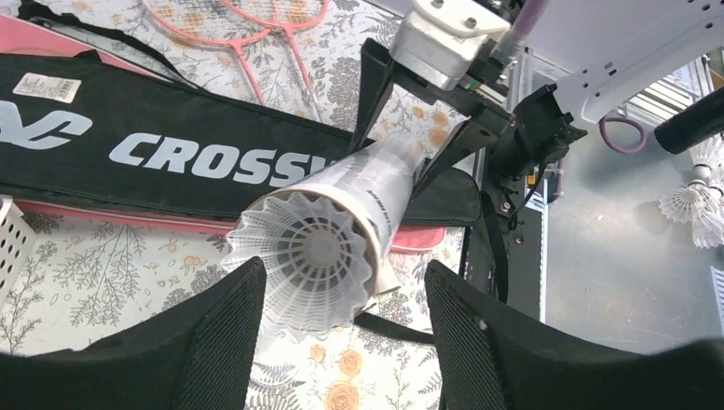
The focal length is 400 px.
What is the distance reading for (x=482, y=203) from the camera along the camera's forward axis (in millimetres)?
590

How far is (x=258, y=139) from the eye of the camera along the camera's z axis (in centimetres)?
49.8

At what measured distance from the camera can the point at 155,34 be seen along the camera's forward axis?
1.826 feet

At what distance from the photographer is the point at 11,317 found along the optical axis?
1.205 feet

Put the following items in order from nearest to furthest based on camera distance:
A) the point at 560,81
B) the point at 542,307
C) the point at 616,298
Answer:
the point at 560,81
the point at 542,307
the point at 616,298

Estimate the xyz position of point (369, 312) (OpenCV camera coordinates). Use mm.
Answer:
(8, 128, 475)

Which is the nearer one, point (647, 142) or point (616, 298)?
point (616, 298)

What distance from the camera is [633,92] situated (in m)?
0.47

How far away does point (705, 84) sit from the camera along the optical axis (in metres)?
0.99

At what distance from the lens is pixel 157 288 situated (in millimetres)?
419

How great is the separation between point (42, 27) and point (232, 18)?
244 millimetres

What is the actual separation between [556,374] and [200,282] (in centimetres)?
43.5

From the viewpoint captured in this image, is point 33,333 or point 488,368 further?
point 33,333

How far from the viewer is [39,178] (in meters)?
0.36

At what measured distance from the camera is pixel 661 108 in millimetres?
881

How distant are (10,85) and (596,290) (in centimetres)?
80.5

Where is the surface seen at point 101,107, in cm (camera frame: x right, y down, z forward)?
(-30.0, -11.2, 45.2)

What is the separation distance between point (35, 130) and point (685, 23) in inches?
26.90

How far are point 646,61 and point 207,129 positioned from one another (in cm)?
50.6

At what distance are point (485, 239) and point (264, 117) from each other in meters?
0.35

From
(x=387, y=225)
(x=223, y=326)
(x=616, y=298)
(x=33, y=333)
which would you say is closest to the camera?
(x=223, y=326)

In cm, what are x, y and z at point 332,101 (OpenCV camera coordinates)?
(-4.5, -15.5, 60.2)

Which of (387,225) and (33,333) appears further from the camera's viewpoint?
(33,333)
